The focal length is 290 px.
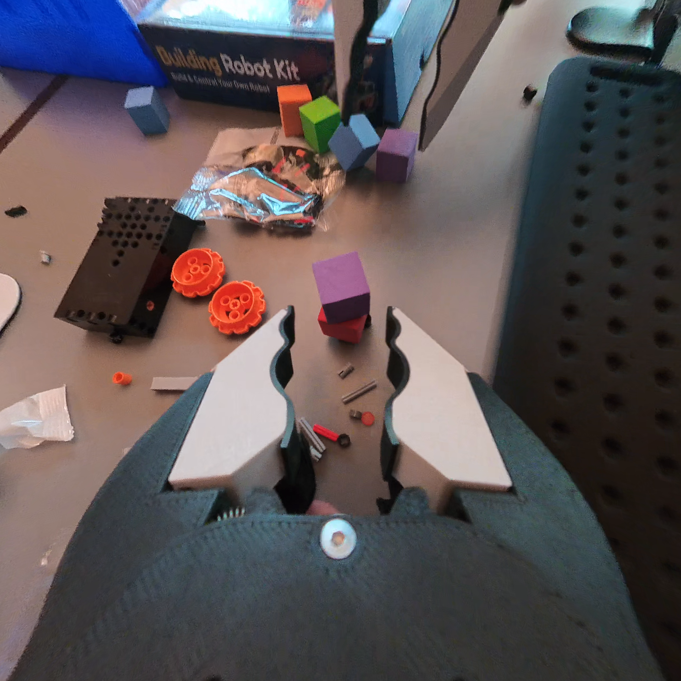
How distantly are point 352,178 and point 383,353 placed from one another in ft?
0.507

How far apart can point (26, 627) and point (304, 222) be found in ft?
0.949

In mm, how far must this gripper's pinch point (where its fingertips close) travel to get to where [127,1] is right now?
430

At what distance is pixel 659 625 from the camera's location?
4.50 inches

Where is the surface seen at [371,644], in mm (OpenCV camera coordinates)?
(4, 41, 39)

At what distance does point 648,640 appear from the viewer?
0.371 feet

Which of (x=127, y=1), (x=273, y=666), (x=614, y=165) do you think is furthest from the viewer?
(x=127, y=1)

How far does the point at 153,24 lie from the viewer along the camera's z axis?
0.789 feet

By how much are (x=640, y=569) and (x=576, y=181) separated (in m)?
0.215

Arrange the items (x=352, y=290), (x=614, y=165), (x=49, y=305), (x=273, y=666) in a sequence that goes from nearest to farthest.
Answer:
(x=273, y=666) < (x=352, y=290) < (x=614, y=165) < (x=49, y=305)

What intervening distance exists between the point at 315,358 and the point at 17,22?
18.17 inches

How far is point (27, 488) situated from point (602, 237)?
38.6 cm

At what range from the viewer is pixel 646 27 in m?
0.256

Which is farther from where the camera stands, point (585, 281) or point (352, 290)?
point (585, 281)

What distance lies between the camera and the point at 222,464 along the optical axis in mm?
65

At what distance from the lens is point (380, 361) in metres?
0.184

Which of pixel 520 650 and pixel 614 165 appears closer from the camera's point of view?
pixel 520 650

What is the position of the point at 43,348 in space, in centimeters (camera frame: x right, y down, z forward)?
(-22.0, 0.6, 21.2)

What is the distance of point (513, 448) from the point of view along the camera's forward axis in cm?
6.8

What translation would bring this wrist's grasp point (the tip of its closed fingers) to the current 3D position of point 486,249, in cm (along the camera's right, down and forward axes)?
(10.4, -5.0, 5.2)

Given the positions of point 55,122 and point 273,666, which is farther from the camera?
point 55,122

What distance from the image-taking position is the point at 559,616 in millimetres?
41

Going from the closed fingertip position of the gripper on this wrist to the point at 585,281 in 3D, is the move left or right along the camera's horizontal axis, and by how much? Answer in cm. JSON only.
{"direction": "right", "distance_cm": 14.1}

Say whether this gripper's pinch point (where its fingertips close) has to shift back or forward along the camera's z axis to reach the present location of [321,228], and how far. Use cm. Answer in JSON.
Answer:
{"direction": "forward", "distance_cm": 6.8}

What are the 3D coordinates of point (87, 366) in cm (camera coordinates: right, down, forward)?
(-18.0, 1.9, 20.3)

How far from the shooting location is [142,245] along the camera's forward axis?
0.670 ft

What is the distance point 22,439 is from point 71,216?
192 millimetres
